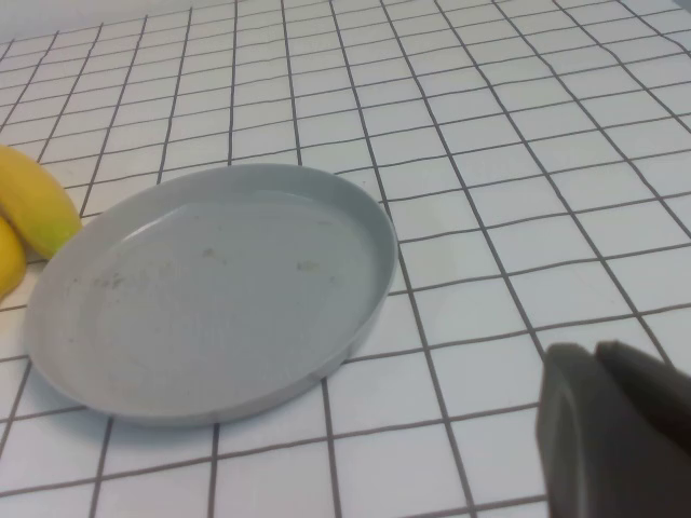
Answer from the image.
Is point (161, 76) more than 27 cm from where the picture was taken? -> yes
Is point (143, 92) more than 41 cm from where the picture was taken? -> yes
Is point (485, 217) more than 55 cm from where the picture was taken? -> no
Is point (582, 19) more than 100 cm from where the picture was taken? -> no
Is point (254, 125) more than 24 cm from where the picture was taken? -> yes
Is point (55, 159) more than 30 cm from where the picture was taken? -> yes
